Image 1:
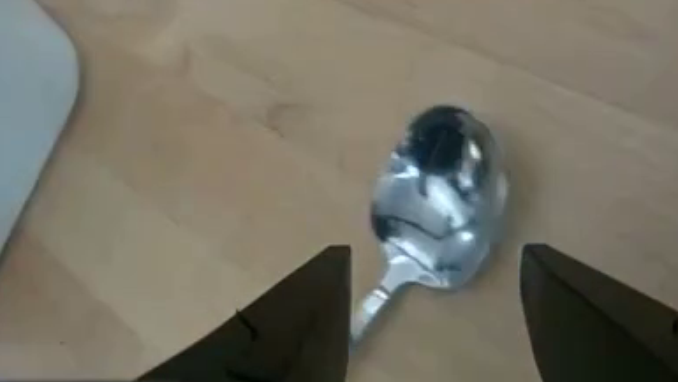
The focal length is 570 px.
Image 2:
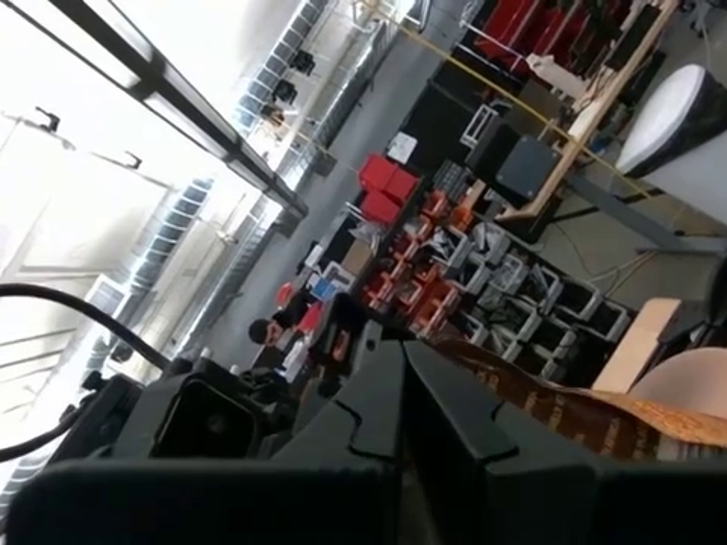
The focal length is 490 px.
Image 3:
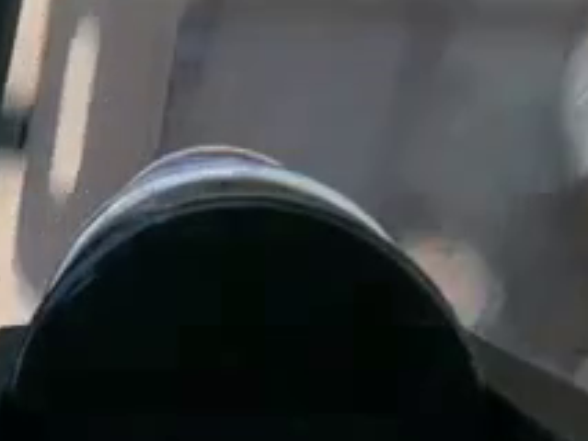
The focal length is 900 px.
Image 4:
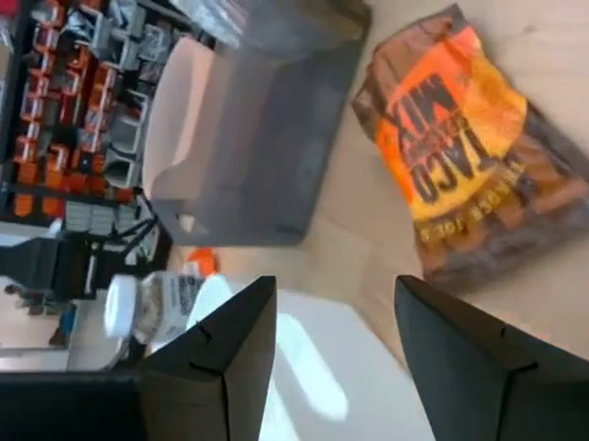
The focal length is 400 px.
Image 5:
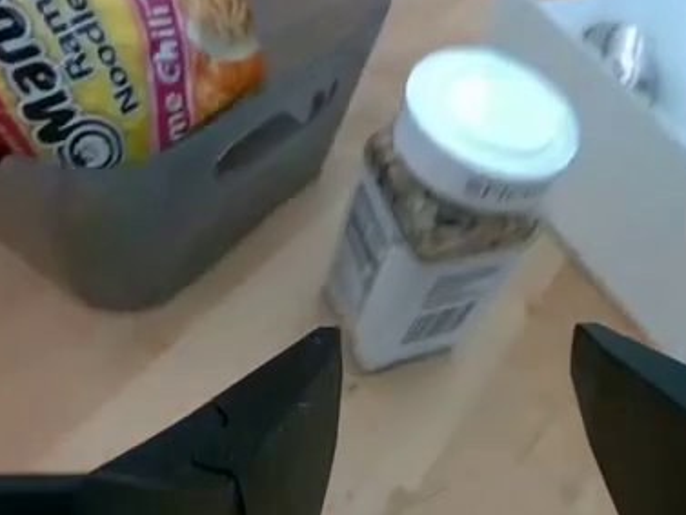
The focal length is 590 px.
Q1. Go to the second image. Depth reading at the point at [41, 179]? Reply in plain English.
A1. 2858 mm or so.

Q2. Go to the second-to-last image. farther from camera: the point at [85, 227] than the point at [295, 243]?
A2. Yes.

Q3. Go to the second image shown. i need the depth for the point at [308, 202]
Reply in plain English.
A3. About 4788 mm from the camera.

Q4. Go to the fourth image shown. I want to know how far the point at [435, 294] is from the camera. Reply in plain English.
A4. Maybe 90 mm.

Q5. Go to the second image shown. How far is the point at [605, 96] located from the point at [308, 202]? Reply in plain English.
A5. They're about 3183 mm apart.

